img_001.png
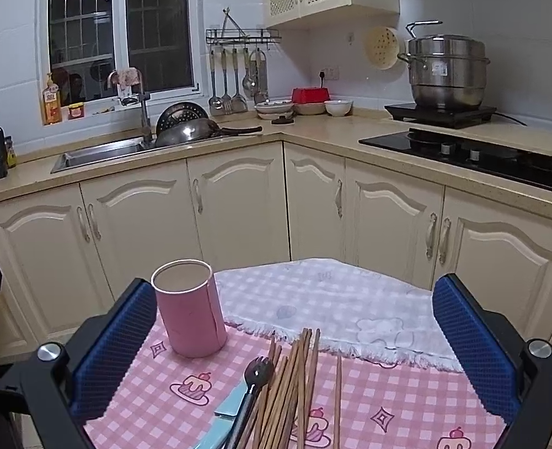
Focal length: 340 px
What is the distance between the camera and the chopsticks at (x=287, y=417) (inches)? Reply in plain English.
The distance from the camera to the chopsticks at (x=287, y=417) is 13in.

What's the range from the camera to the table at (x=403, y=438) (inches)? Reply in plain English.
The camera sees the table at (x=403, y=438) at a depth of 11in.

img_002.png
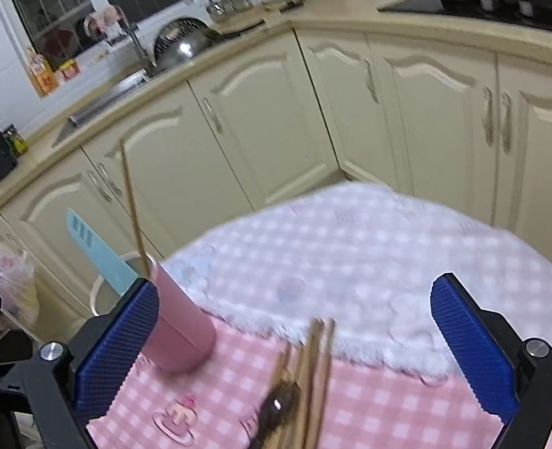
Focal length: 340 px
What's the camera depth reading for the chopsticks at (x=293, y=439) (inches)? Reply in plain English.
From the viewpoint of this photo, the chopsticks at (x=293, y=439) are 9in away.

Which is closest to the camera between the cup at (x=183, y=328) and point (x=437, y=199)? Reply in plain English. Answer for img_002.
Comparing the cup at (x=183, y=328) with point (x=437, y=199), the nearer to the camera is the cup at (x=183, y=328).

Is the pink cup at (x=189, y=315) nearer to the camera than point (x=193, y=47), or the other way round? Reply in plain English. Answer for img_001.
Between point (x=193, y=47) and the pink cup at (x=189, y=315), the one more in the foreground is the pink cup at (x=189, y=315).

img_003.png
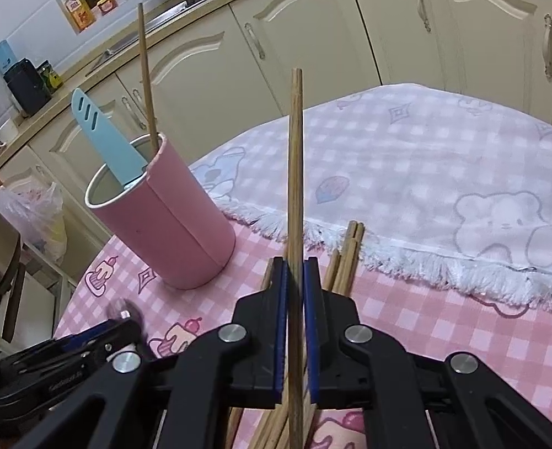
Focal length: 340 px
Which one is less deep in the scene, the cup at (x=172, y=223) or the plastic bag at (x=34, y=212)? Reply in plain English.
Of the two, the cup at (x=172, y=223) and the plastic bag at (x=34, y=212), the one nearest the camera is the cup.

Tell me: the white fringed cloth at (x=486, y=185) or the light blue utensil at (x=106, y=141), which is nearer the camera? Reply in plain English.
Between the white fringed cloth at (x=486, y=185) and the light blue utensil at (x=106, y=141), the lens is nearest to the white fringed cloth.

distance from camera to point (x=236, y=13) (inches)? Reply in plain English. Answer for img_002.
The depth at point (x=236, y=13) is 58in.

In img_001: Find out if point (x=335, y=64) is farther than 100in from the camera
no

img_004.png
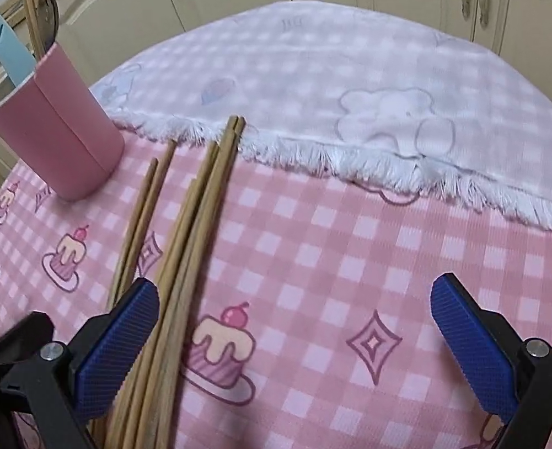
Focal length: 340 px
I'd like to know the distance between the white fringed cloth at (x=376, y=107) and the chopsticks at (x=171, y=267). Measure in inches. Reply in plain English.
Straight-line distance, the white fringed cloth at (x=376, y=107) to the chopsticks at (x=171, y=267): 7in.

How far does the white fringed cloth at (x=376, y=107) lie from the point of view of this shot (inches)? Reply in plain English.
The white fringed cloth at (x=376, y=107) lies at roughly 8in from the camera.

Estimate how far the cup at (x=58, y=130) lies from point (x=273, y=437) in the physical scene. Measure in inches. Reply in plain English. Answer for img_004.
Between point (x=273, y=437) and the cup at (x=58, y=130), the distance is 9in.

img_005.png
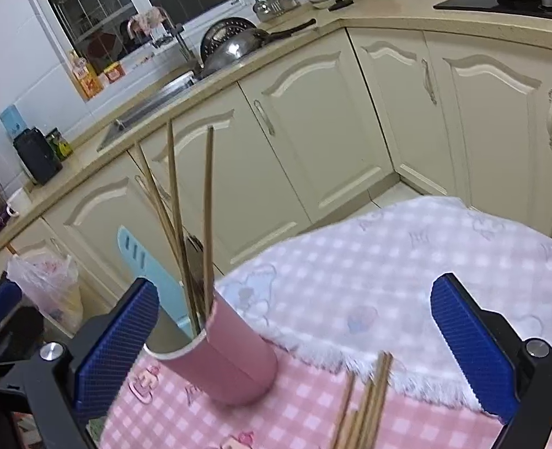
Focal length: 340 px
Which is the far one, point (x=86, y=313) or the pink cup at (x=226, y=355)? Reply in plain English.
Out of point (x=86, y=313) and the pink cup at (x=226, y=355), the one further from the camera is point (x=86, y=313).

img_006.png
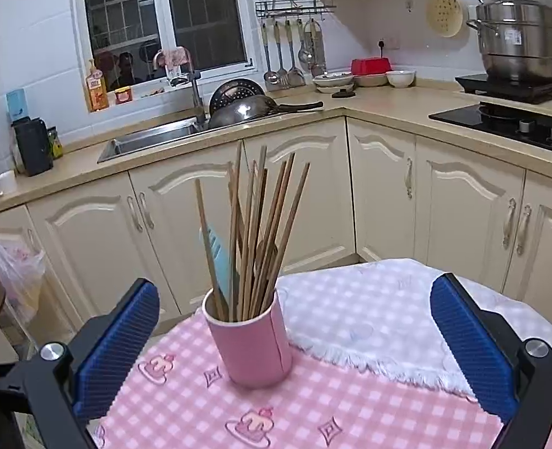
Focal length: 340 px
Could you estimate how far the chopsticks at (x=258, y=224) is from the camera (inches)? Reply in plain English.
Relative to the camera, the chopsticks at (x=258, y=224) sit at a depth of 15in.

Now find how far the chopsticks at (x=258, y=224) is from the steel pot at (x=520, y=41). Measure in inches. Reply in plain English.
Measured in 3D, the distance from the steel pot at (x=520, y=41) to the chopsticks at (x=258, y=224) is 35in.

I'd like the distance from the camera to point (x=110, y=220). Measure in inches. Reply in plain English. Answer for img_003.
The depth at point (x=110, y=220) is 9in.

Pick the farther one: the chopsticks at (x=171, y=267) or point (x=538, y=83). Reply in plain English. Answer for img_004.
Seen from the camera, of the chopsticks at (x=171, y=267) and point (x=538, y=83) the further one is point (x=538, y=83).

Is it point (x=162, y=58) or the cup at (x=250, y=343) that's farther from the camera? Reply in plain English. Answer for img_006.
Of point (x=162, y=58) and the cup at (x=250, y=343), the one sitting further away is point (x=162, y=58).

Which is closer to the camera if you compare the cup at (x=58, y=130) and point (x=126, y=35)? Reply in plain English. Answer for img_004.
Looking at the cup at (x=58, y=130) and point (x=126, y=35), what sits nearer the lens is the cup at (x=58, y=130).

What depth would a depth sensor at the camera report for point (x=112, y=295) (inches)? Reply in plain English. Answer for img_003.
The estimated depth of point (x=112, y=295) from the camera is 13in.

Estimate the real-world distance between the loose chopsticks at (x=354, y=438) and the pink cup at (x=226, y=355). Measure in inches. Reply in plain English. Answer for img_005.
The 3D distance between the loose chopsticks at (x=354, y=438) and the pink cup at (x=226, y=355) comes to 5in.

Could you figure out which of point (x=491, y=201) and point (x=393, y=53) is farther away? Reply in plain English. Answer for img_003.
Between point (x=393, y=53) and point (x=491, y=201), the one that lies farther from the camera is point (x=393, y=53).

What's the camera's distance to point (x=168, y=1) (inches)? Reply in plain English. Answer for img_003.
The distance from the camera to point (x=168, y=1) comes out to 50in.

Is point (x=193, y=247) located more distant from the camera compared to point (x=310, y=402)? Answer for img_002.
yes

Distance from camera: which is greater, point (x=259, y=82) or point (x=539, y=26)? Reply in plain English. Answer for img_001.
Ranking point (x=259, y=82) and point (x=539, y=26) by depth, the farther comes out as point (x=259, y=82).

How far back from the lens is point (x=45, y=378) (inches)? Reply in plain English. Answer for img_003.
Measured from the camera, point (x=45, y=378) is 6in away.

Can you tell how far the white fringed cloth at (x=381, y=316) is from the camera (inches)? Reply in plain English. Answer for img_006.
The white fringed cloth at (x=381, y=316) appears at a camera distance of 17in.

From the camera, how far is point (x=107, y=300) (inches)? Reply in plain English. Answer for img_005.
The z-distance from the camera to point (x=107, y=300) is 51in.

